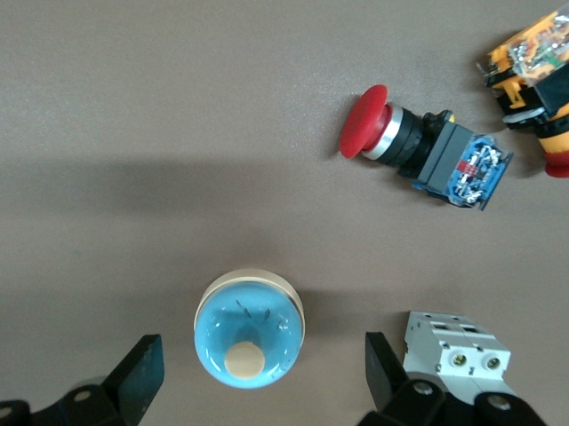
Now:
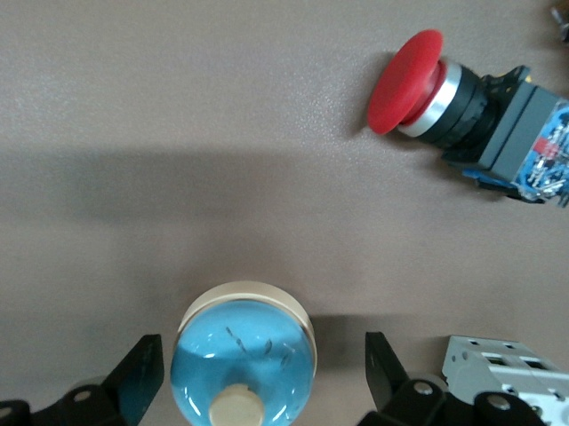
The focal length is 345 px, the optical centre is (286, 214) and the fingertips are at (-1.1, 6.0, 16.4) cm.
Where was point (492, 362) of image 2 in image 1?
[436, 327]
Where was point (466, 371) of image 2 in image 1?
[419, 336]
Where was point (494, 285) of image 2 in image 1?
[443, 271]
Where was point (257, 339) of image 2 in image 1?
[259, 309]
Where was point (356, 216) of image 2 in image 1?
[333, 218]
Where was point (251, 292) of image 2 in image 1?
[254, 276]
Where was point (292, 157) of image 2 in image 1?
[285, 174]
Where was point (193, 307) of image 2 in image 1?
[210, 288]
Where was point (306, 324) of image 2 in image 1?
[296, 300]
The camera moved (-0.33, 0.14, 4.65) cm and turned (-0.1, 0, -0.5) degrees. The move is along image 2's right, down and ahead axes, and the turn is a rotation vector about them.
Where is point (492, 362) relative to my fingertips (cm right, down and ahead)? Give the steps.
Same point in image 1: (436, 327)
Lens distortion: small
Without the rotation = (436, 327) rotated by (0.1, 0, 0.5) degrees = (435, 328)
Shift in x = 435 − 492 = -57 px
Pixels from centre = 435 − 286 = 149 px
Depth = (focal length × move right − pixels from centre × move ahead) ÷ shift = (345 × (-0.33) − 149 × 4.65) ÷ (-57) = (-113.85 − 692.85) ÷ (-57) = -806.7 ÷ (-57) = 14.2 cm
Right of the camera ≈ 8.6 cm
Down from the camera ≈ 6.2 cm
From the fingertips = (right, down, depth) − fingertips = (8.6, 6.2, 14.2) − (-1.1, 6.0, 16.4) = (9.7, 0.2, -2.2) cm
If I closed now, would that point be between the fingertips? no
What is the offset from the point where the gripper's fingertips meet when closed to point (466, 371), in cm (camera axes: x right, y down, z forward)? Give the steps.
Same point in image 1: (419, 336)
Lens distortion: small
Without the rotation = (419, 336) rotated by (0.1, 0, 0.5) degrees = (418, 336)
Shift in x = 418 − 466 = -48 px
Pixels from centre = 418 − 286 = 132 px
Depth = (focal length × move right − pixels from centre × move ahead) ÷ shift = (345 × (-0.33) − 132 × 4.65) ÷ (-48) = (-113.85 − 613.8) ÷ (-48) = -727.65 ÷ (-48) = 15.2 cm
Right of the camera = (x − centre x) × depth ÷ focal length = (466 − 286) × 15.2 ÷ 345 = 7.9 cm
Down from the camera = (y − centre y) × depth ÷ focal length = (371 − 214) × 15.2 ÷ 345 = 6.9 cm
From the fingertips = (right, down, depth) − fingertips = (7.9, 6.9, 15.2) − (-1.1, 6.0, 16.4) = (9.0, 0.9, -1.2) cm
If I closed now, would that point be between the fingertips? no
